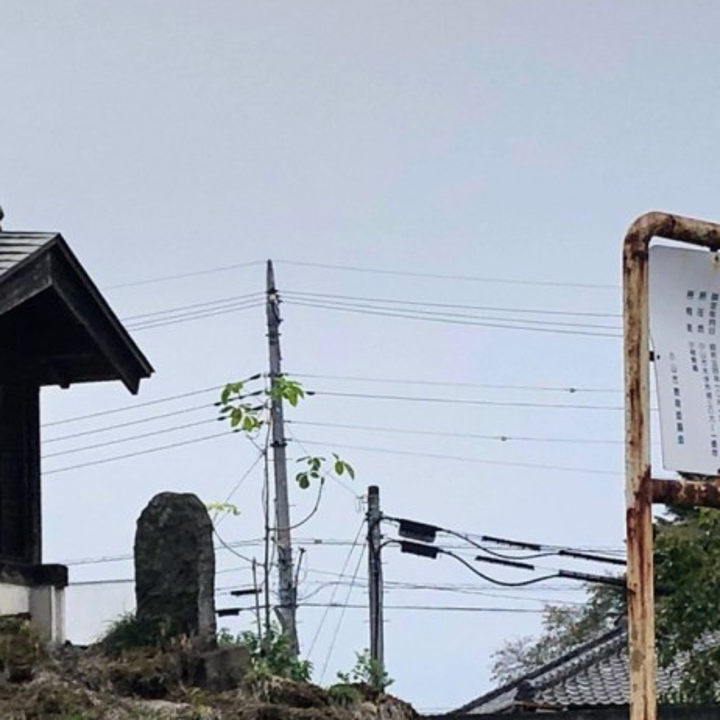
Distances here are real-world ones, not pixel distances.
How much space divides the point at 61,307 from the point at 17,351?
719 millimetres

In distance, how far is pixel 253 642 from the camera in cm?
1624

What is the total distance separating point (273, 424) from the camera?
27.5m

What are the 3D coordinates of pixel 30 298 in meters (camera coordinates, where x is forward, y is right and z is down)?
(15.81, -2.60, -0.49)

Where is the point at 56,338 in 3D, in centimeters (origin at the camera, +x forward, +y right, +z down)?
(1714, -260, -18)

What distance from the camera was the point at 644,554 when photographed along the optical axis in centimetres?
1084

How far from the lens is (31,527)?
55.3 ft

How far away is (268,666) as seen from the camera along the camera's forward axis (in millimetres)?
15414

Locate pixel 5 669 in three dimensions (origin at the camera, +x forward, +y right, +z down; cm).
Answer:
(1394, -250, 218)

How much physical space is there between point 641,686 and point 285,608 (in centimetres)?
1664

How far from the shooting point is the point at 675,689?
26580 mm

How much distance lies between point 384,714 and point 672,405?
444 cm

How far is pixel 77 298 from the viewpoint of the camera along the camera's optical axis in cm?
1650

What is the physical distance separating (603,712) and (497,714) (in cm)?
124

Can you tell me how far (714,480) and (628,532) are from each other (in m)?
0.61

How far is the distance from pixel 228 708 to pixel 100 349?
179 inches

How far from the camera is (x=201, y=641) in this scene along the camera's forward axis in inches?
577

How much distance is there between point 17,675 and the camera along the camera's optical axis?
1387 centimetres
